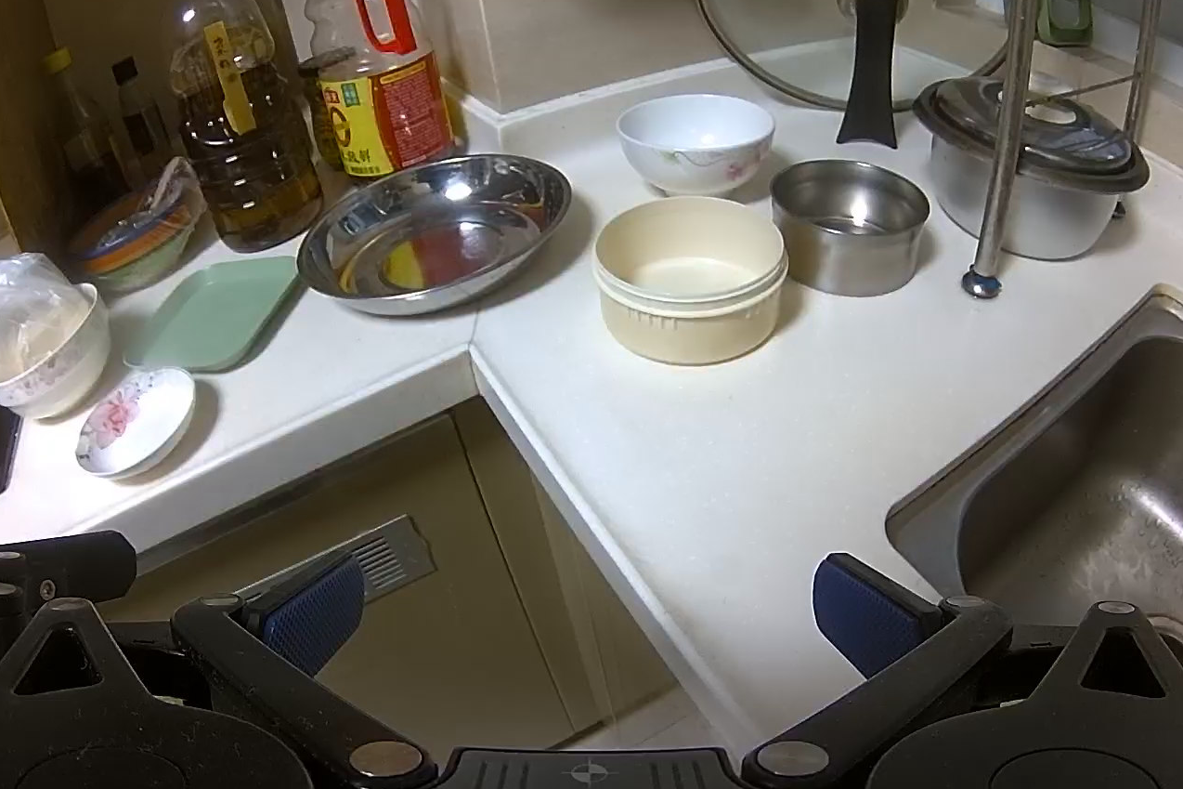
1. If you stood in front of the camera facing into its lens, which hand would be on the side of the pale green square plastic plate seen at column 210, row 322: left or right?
right
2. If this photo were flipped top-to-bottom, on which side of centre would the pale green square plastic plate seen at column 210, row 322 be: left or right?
left
